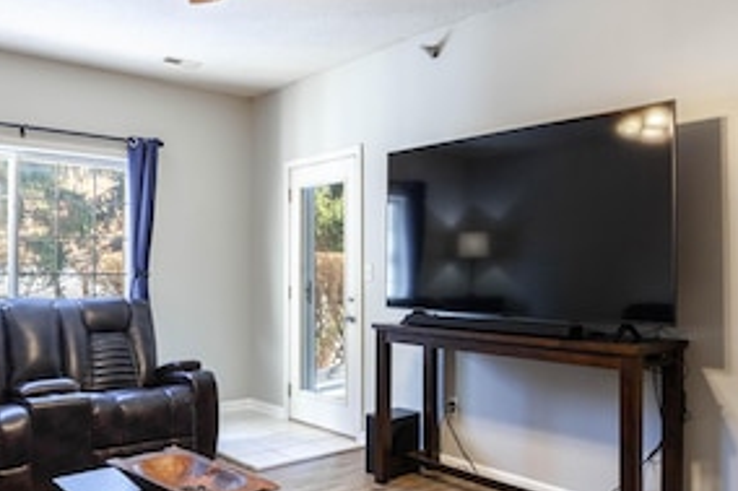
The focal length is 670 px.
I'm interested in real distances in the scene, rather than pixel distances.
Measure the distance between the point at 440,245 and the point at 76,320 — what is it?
7.52 ft

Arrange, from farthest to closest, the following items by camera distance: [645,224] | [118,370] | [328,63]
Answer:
[328,63] → [118,370] → [645,224]

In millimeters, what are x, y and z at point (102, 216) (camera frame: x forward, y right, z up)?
(4978, -2032, 214)

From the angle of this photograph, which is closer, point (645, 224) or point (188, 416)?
point (645, 224)

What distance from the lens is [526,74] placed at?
372 centimetres

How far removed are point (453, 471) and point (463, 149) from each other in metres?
1.70

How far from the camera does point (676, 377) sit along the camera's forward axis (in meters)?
2.95

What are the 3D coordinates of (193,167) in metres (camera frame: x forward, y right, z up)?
(5.42, -1.45, 0.63)

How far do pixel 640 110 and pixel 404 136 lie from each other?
71.2 inches

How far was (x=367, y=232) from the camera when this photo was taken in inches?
183

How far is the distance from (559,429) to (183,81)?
3.77m

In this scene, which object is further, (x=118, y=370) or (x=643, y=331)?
(x=118, y=370)

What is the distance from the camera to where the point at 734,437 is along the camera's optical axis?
290 centimetres

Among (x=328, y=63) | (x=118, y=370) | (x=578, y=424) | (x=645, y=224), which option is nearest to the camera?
(x=645, y=224)

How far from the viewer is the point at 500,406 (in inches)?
148

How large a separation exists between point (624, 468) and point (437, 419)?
144 cm

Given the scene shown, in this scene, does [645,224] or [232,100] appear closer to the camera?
[645,224]

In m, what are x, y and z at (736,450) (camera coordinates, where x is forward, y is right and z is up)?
(2.89, 1.52, -0.86)

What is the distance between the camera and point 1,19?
3869 millimetres

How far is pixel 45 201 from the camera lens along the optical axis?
4684mm

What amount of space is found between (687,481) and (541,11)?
242 centimetres

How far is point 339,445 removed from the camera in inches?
181

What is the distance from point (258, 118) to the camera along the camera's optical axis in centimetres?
575
